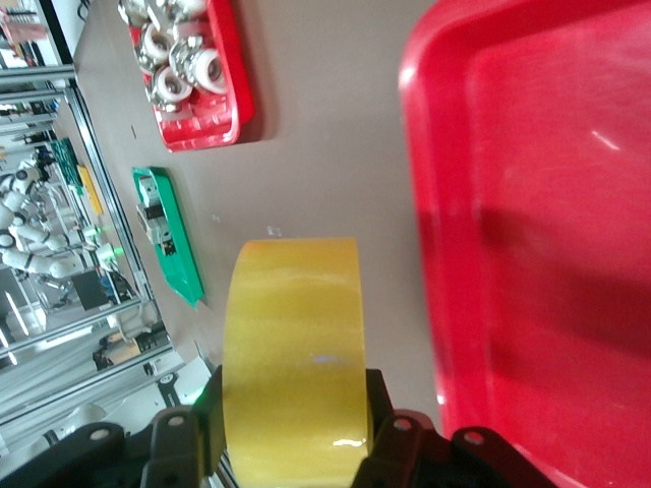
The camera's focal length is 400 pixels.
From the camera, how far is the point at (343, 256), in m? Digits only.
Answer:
0.166
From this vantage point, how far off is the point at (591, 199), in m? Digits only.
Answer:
0.185
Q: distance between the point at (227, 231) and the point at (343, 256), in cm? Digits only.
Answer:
50.4
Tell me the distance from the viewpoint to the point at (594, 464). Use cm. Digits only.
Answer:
23.0
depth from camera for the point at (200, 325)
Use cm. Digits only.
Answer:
108.8
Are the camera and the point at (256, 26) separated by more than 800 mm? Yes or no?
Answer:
No
